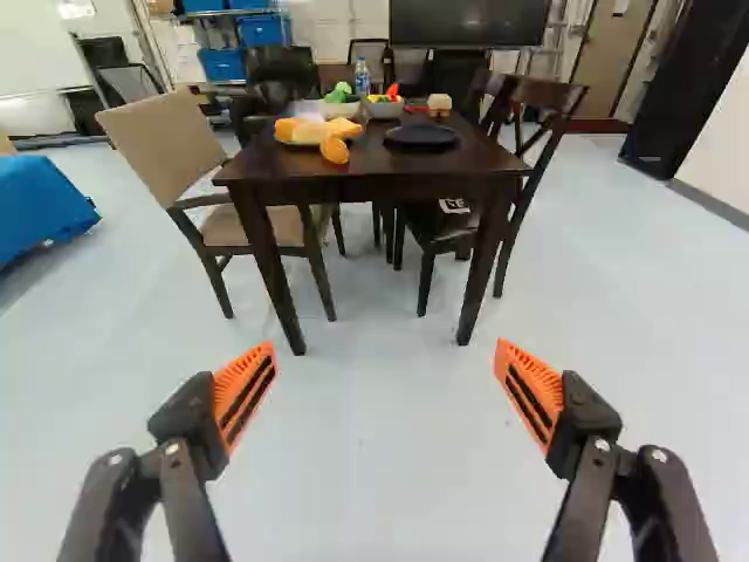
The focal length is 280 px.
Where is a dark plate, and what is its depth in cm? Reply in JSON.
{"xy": [419, 135], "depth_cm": 92.6}
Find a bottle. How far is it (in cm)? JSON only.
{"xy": [363, 88], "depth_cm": 117.1}
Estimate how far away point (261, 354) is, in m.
0.16
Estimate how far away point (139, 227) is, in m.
2.03
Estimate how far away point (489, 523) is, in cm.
76.1
